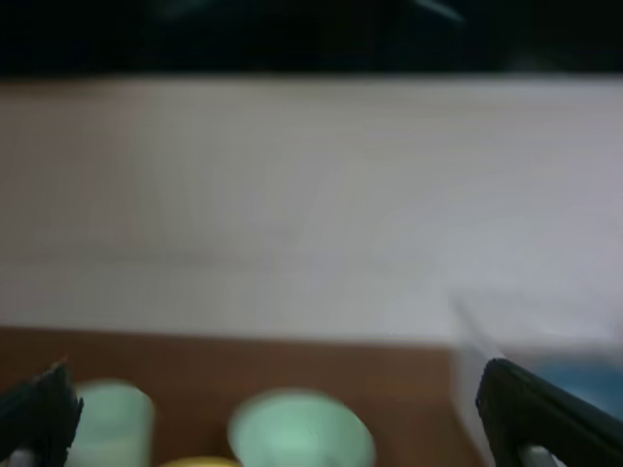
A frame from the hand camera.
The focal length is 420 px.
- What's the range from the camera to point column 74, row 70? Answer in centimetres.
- Looks like 58.1 cm.
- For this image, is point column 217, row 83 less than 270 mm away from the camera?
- No.
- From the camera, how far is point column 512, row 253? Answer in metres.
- Approximately 0.628 m.
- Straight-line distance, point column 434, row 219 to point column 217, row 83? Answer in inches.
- Approximately 14.3 in.
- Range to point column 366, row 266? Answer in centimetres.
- The camera is 63.4 cm from point column 366, row 266.
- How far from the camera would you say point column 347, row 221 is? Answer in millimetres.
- 621 mm, roughly.
